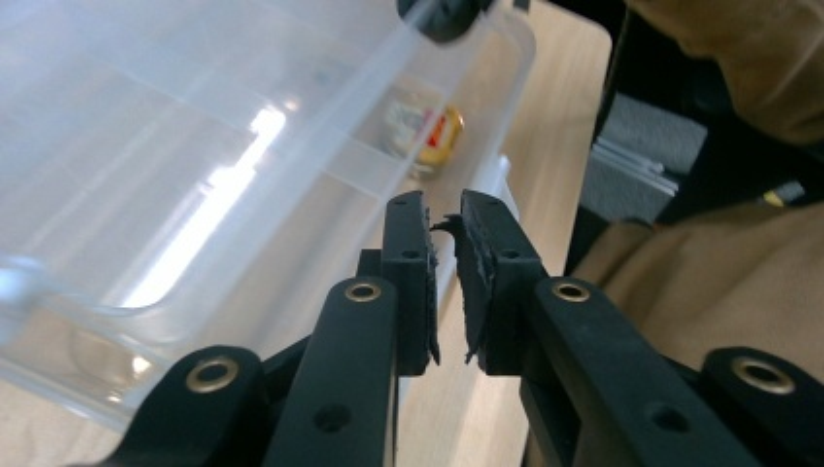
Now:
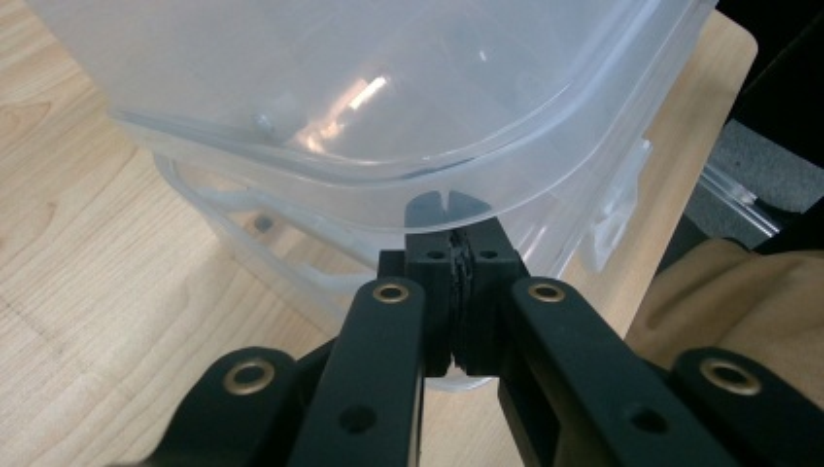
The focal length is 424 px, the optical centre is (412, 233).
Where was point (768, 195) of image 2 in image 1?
[672, 161]
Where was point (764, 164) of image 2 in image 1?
[662, 135]
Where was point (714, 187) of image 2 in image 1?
[624, 166]
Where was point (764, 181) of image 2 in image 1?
[666, 151]
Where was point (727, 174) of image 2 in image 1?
[632, 150]
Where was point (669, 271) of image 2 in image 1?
[578, 270]
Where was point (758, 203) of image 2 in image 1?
[667, 171]
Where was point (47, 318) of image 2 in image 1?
out of view
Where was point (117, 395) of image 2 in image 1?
out of view
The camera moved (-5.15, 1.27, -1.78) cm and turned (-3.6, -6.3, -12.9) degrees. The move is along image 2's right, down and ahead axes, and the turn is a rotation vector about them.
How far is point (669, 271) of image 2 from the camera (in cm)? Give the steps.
In image 1: (578, 270)
Lens distortion: small
Corrected for the turn = (578, 270) rotated by (3.6, 6.3, 12.9) degrees = (622, 288)
Parallax in x = 622 − 669 = -47 px
Pixels from centre = 622 − 412 = 210 px
Depth = (focal length × move right − pixels from centre × move ahead) / parallax = (424 × (-5.15) − 210 × (-1.78)) / (-47) = (-2183.6 − (-373.8)) / (-47) = -1809.8 / (-47) = 38.5 cm
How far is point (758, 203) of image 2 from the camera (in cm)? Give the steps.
In image 1: (667, 171)
Lens distortion: small
Corrected for the turn = (667, 171) rotated by (3.6, 6.3, 12.9) degrees = (749, 207)
Parallax in x = 749 − 758 = -9 px, too small to triangulate
Depth by eye ≈ 123.9 cm
